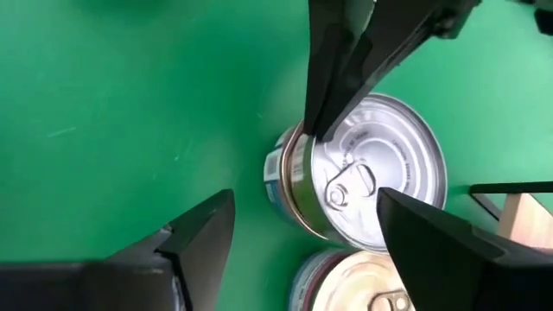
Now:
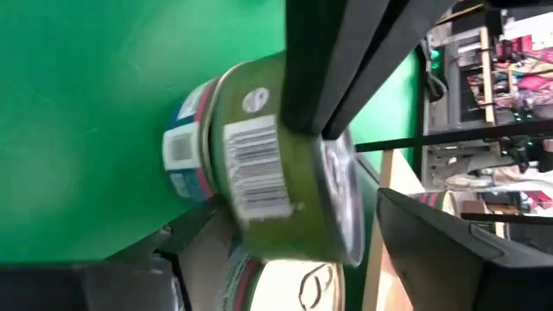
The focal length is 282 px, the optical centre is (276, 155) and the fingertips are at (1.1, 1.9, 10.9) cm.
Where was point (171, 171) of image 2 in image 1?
[266, 182]
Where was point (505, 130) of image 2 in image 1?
out of view
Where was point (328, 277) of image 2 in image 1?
[404, 305]
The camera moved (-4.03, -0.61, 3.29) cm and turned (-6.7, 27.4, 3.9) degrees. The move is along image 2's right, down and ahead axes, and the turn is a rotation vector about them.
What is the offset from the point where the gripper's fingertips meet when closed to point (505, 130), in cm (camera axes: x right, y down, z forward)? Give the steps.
Match in image 1: out of view, so can't triangulate
Depth ≈ 22.3 cm
Right of the camera ≈ 18.4 cm
Down from the camera ≈ -1.9 cm
From the fingertips = (right, down, depth) - fingertips = (18.4, -1.9, 22.3) - (1.1, 1.9, 10.9) = (17.3, -3.8, 11.4) cm
Would closing now pinch that exact spot? no
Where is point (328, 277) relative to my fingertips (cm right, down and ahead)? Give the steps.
Match in image 1: (404, 305)
Lens distortion: small
With the camera's turn undone = (404, 305) rotated by (6.7, -27.4, -3.9) degrees = (266, 250)
Parallax in x = 266 - 328 = -62 px
Pixels from centre = 266 - 276 = -10 px
Depth = (focal length * move right - pixels from centre * move ahead) / parallax = (282 * (-4.03) - (-10) * 3.29) / (-62) = (-1136.46 - (-32.9)) / (-62) = -1103.56 / (-62) = 17.8 cm
Right of the camera = (x - centre x) * depth / focal length = (328 - 276) * 17.8 / 282 = 3.3 cm
Down from the camera = (y - centre y) * depth / focal length = (277 - 155) * 17.8 / 282 = 7.7 cm
From the fingertips = (right, down, depth) - fingertips = (3.3, 7.7, 17.8) - (1.1, 1.9, 10.9) = (2.2, 5.8, 6.9) cm
Would closing now pinch that exact spot? no
